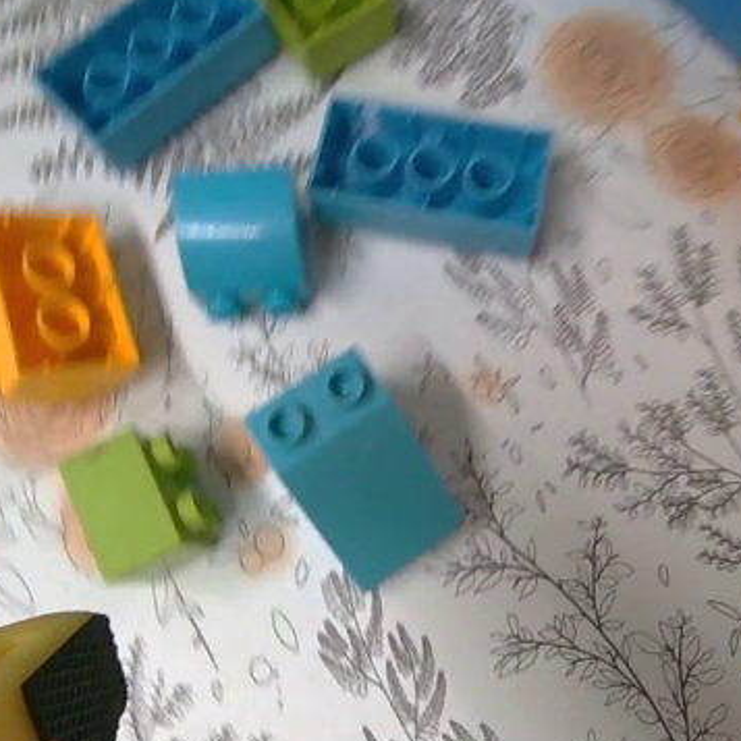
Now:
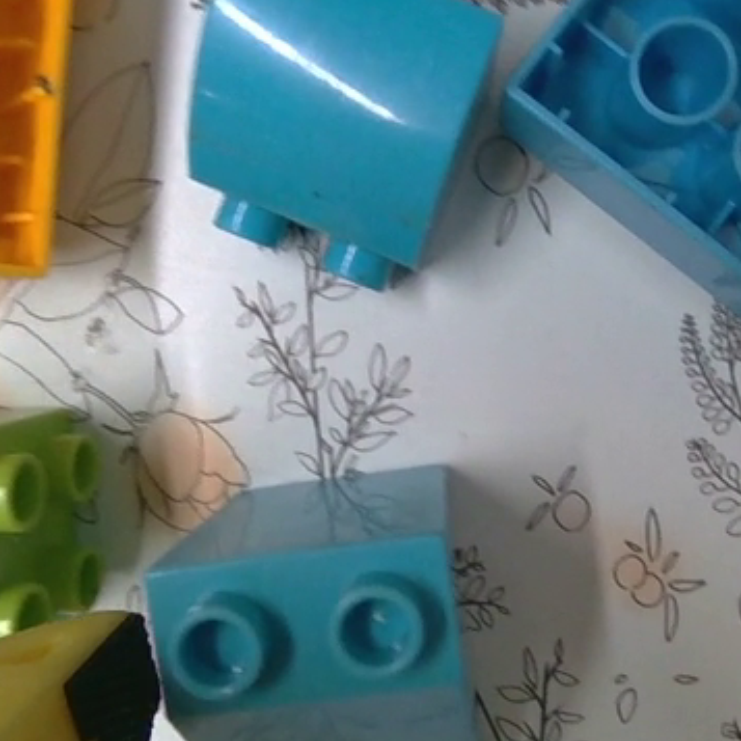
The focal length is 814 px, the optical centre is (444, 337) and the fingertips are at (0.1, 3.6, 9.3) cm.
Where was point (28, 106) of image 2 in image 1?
[105, 300]
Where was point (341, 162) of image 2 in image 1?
[251, 259]
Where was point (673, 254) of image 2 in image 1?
[419, 232]
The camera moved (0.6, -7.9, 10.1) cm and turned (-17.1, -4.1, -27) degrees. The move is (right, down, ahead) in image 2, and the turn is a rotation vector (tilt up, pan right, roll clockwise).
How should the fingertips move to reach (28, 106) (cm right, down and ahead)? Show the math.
Match in image 1: (105, 300)
Lens distortion: small
Without the rotation = (105, 300) rotated by (17.1, 4.1, 27) degrees = (259, -92)
Parallax in x = 259 − 28 = 231 px
Pixels from centre = 259 − 444 = -185 px
Depth = (focal length × move right − pixels from centre × move ahead) ÷ parallax = (814 × 0.6 − (-185) × 10.1) ÷ 231 = (488.4 − (-1868.5)) ÷ 231 = 2356.9 ÷ 231 = 10.2 cm
Right of the camera = (x − centre x) × depth ÷ focal length = (28 − 444) × 10.2 ÷ 814 = -5.2 cm
Down from the camera = (y − centre y) × depth ÷ focal length = (106 − 337) × 10.2 ÷ 814 = -2.9 cm
Offset = (right, down, depth) − fingertips = (-5.2, -2.9, 10.2) − (0.1, 3.6, 9.3) = (-5.3, -6.5, 0.9) cm
Between the fingers? no
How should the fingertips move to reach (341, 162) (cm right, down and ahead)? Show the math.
Match in image 1: (251, 259)
Lens distortion: small
Without the rotation = (251, 259) rotated by (17.1, 4.1, 27) degrees = (415, -64)
Parallax in y = -64 − 162 = -226 px
Pixels from centre = -64 − 337 = -401 px
Depth = (focal length × move down − pixels from centre × move ahead) ÷ parallax = (814 × (-7.9) − (-401) × 10.1) ÷ (-226) = (-6430.6 − (-4050.1)) ÷ (-226) = -2380.5 ÷ (-226) = 10.5 cm
Right of the camera = (x − centre x) × depth ÷ focal length = (341 − 444) × 10.5 ÷ 814 = -1.3 cm
Down from the camera = (y − centre y) × depth ÷ focal length = (162 − 337) × 10.5 ÷ 814 = -2.3 cm
Offset = (right, down, depth) − fingertips = (-1.3, -2.3, 10.5) − (0.1, 3.6, 9.3) = (-1.4, -5.9, 1.2) cm
Between the fingers? no
